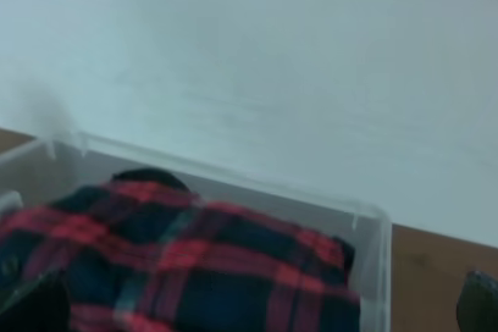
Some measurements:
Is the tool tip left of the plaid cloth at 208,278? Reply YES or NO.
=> NO
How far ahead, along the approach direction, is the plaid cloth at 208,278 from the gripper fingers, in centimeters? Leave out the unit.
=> 11.5
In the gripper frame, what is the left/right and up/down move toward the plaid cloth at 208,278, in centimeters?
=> 3.4 to the left, then 9.5 down
